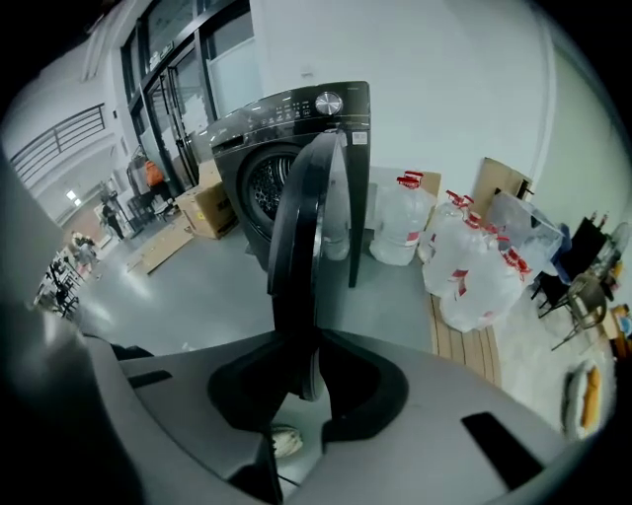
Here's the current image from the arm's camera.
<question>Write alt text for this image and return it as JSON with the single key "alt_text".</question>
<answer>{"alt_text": "Fisheye view from a gripper facing a dark front-loading washing machine with its door open, with red-tied plastic bags to the right and cardboard to the left."}</answer>
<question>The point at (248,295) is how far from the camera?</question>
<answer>Around 84.9 centimeters</answer>
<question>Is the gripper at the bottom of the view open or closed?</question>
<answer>It looks mostly closed.</answer>
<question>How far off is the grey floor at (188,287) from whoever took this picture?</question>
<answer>Around 93.3 centimeters</answer>
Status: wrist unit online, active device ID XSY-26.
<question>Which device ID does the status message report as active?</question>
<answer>The active device ID is XSY-26.</answer>
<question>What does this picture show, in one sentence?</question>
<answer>A wide-angle gripper camera view shows a dark front-loading washing machine with its door open, next to a group of full, whitish plastic bags with red ties in a bright, white-walled room.</answer>
